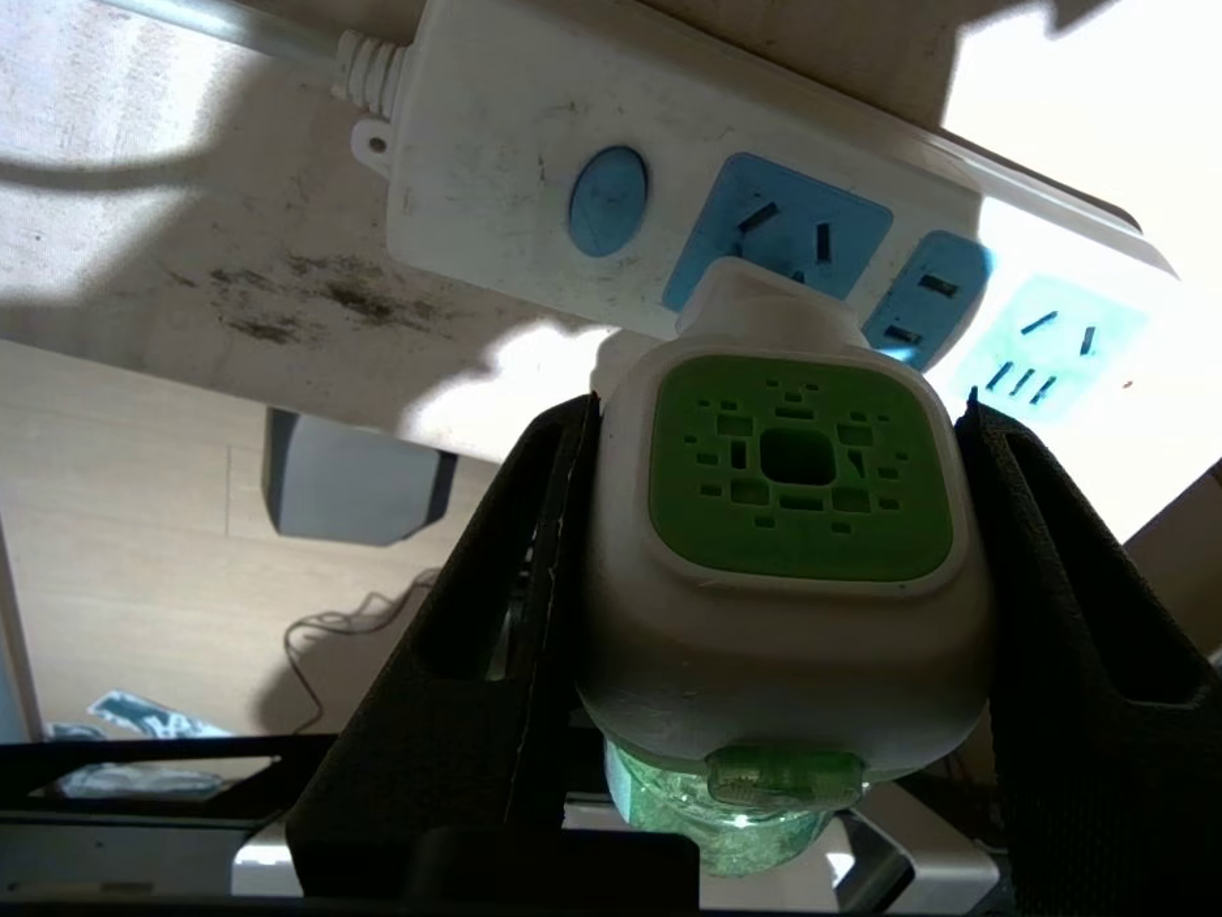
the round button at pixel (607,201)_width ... 0.5 inches
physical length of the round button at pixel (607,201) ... 0.8 inches
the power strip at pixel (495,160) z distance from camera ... 5.9 inches
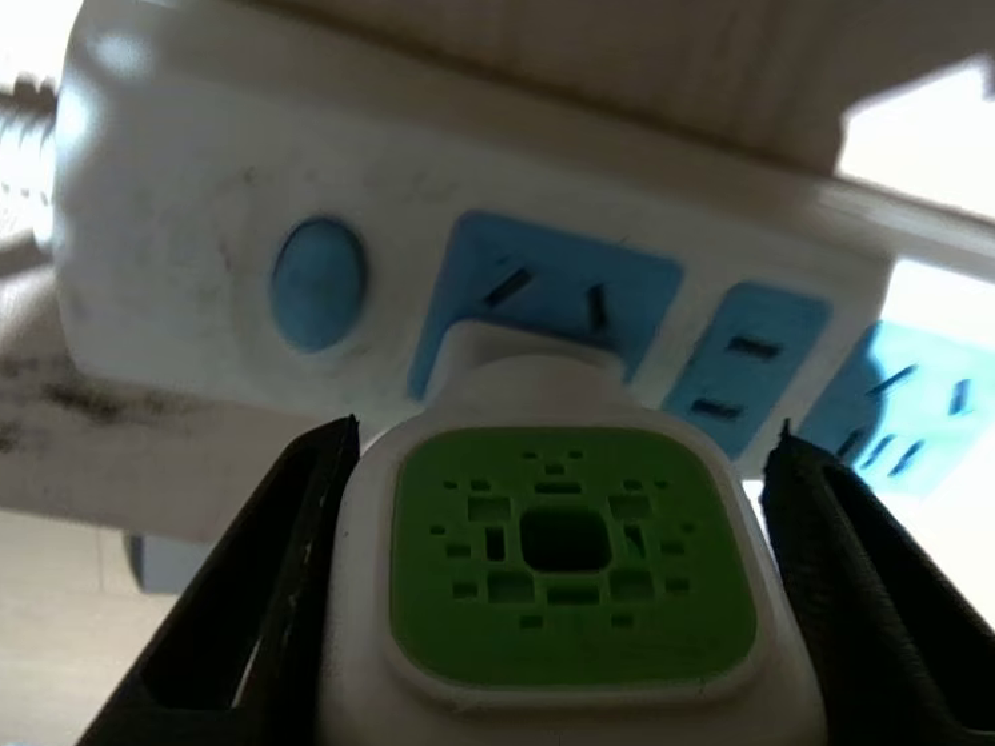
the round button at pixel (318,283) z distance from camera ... 5.1 inches
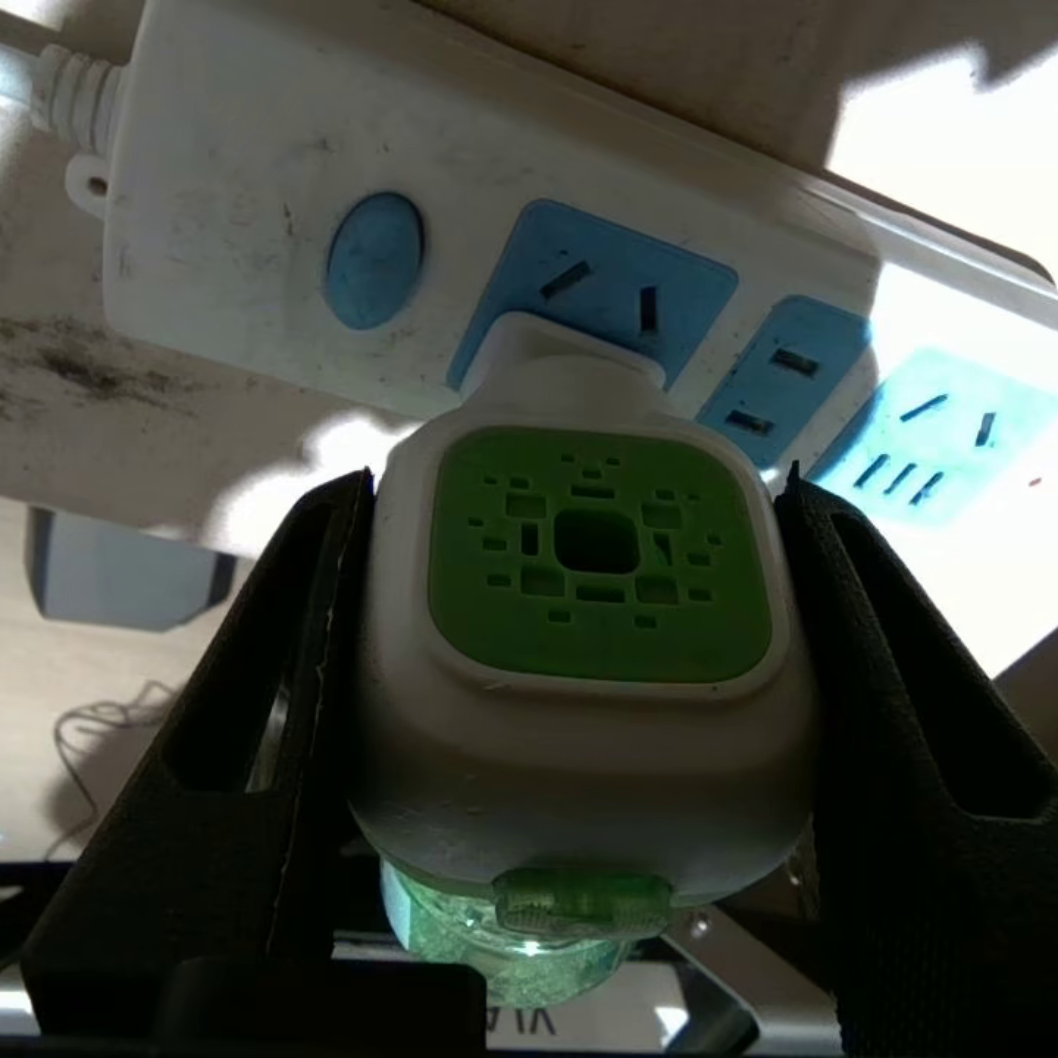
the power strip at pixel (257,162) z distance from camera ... 5.1 inches
